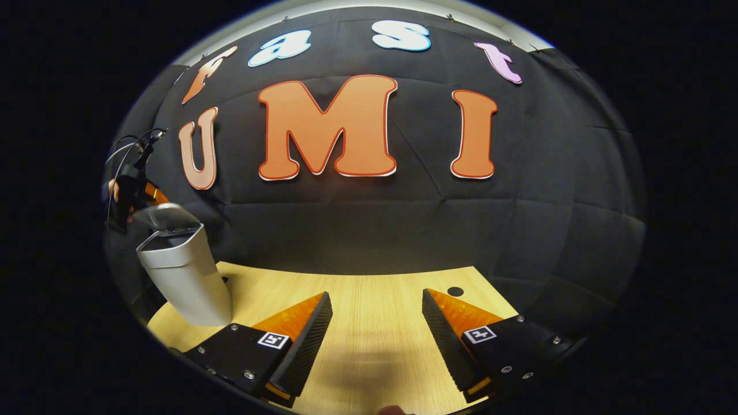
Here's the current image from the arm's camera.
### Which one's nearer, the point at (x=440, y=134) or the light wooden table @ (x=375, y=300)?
The point at (x=440, y=134) is nearer.

